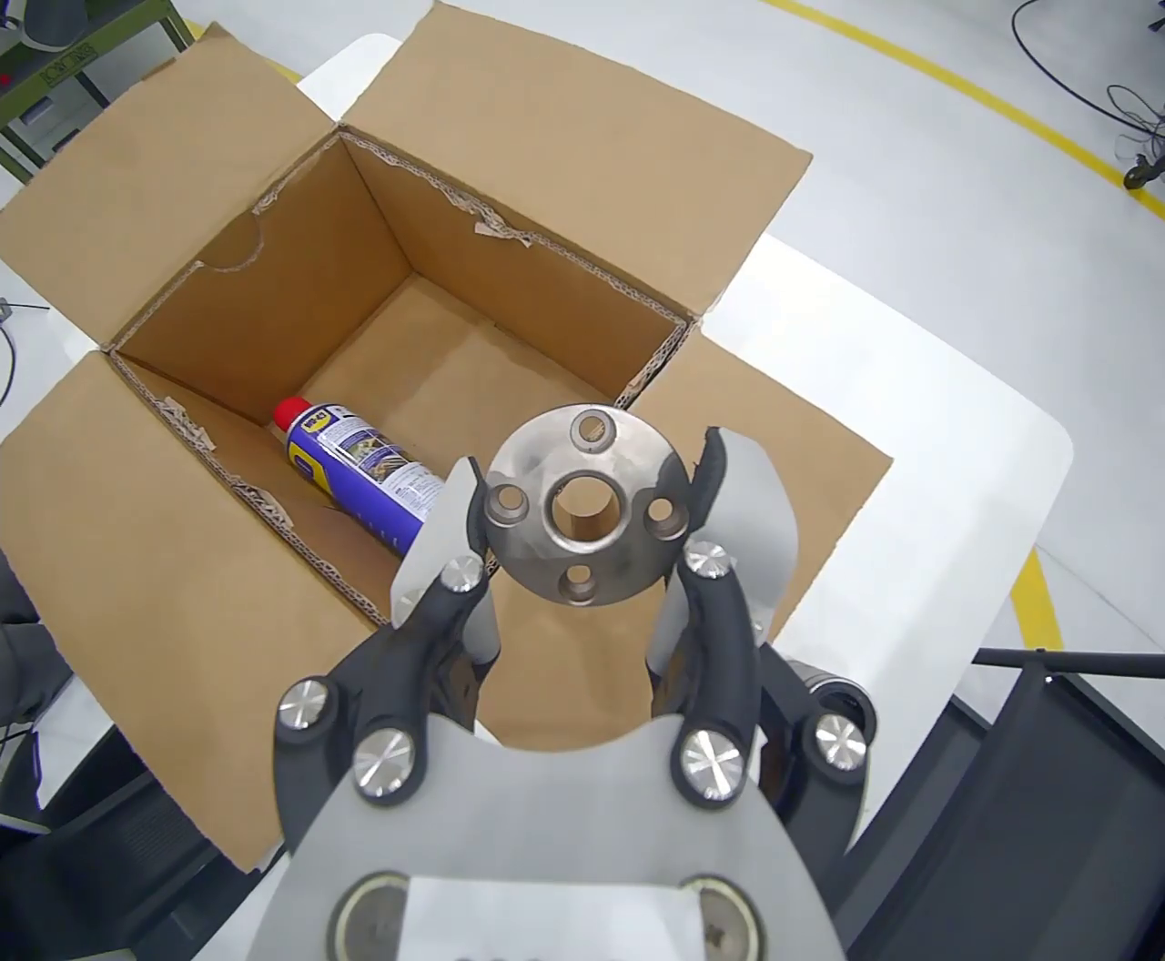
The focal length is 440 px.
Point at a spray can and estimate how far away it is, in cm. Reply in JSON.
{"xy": [390, 491], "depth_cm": 31.7}
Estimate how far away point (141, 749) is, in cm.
18.9
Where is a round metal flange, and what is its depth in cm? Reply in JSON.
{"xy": [564, 445], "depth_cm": 10.9}
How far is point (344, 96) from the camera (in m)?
0.517
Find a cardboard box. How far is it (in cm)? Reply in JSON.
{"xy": [520, 225], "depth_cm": 27.5}
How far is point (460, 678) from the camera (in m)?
0.085
